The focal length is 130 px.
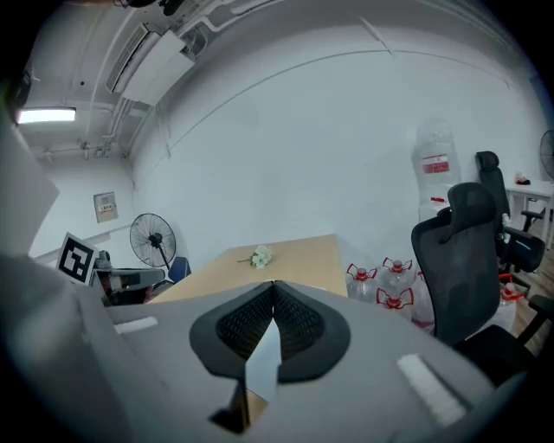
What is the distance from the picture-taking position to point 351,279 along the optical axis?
763 millimetres

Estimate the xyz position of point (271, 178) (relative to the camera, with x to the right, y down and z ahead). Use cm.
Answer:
(-1.7, -29.9, 95.6)

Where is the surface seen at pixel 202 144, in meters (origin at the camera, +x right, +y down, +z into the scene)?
(-0.714, -0.738, 1.119)

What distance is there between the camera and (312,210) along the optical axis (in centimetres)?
90.0

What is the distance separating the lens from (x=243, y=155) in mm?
993

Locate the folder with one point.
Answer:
(262,364)

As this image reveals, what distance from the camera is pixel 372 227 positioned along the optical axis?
0.776 m

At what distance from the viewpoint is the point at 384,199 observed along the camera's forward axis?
71.3cm

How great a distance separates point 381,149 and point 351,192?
0.360m

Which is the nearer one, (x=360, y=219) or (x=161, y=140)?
(x=360, y=219)

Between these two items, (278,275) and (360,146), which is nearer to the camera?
(278,275)

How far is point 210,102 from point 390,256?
2.097 m

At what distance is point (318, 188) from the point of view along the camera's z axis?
85.6 centimetres

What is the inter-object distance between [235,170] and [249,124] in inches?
15.96

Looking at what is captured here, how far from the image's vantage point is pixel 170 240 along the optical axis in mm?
1563

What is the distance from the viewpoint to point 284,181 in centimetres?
92.7

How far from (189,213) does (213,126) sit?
970 millimetres

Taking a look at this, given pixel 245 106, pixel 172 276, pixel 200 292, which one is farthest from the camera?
pixel 172 276
